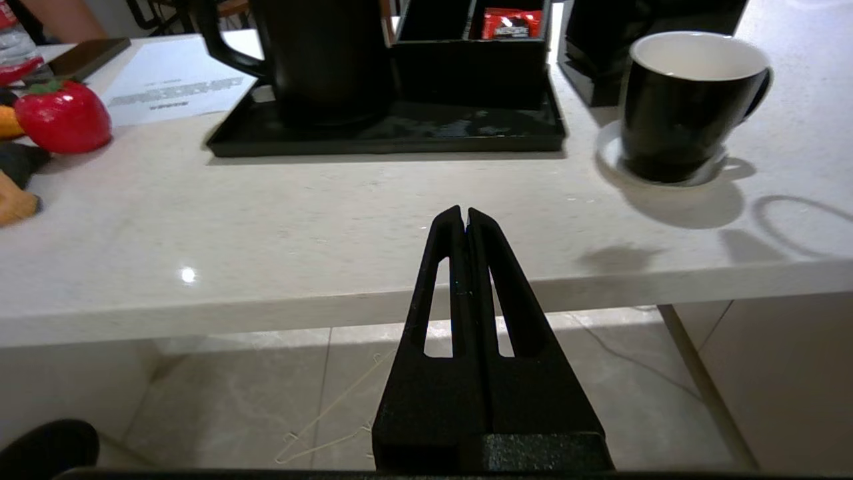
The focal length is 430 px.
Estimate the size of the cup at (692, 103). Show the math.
Actual span ≈ 11.9 cm
Edges: (678, 181), (706, 32)
Apparent span = sqrt((706 - 678)^2 + (181 - 32)^2) = 152 px
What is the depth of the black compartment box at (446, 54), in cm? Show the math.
Actual span ≈ 16.4 cm
Edges: (393, 54), (546, 54)
Apparent span = 546 - 393 = 153 px
Distance from the camera = focal length * actual span / apparent span = 430 * 16.4 / 153 = 46.1 cm
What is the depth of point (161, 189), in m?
0.411
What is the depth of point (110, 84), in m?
0.600
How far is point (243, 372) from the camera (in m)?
1.205
